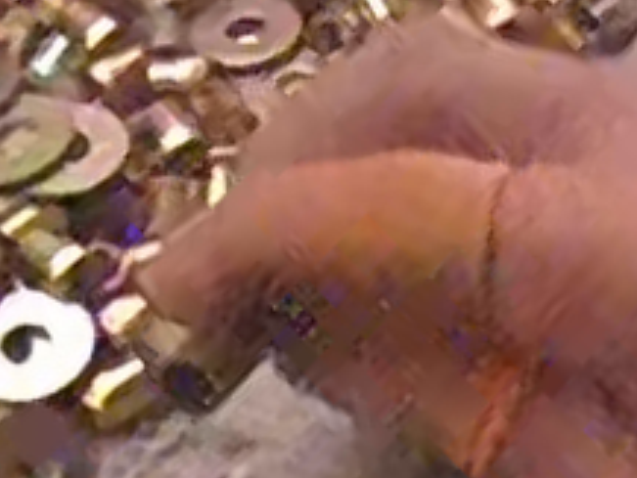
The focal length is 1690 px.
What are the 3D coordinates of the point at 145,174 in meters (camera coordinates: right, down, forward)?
(-0.030, -0.012, 0.310)

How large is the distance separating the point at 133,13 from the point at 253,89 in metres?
0.03

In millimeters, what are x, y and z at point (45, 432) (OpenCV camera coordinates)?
(-43, 31, 290)

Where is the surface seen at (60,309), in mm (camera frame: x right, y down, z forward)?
(-43, 12, 298)

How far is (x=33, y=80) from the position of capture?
0.32 meters

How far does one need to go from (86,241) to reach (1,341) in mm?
22

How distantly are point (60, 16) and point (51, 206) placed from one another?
4.7 cm

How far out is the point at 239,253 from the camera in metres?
0.24

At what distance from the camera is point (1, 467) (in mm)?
286

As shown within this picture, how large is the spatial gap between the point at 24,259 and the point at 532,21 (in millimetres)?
107

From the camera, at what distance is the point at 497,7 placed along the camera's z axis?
33.7 centimetres

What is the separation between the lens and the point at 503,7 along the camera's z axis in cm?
33.6

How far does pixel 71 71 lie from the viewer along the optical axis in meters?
0.33

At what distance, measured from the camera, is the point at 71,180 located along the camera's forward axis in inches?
12.11

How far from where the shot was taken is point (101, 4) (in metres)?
0.34

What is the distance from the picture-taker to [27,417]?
290 millimetres
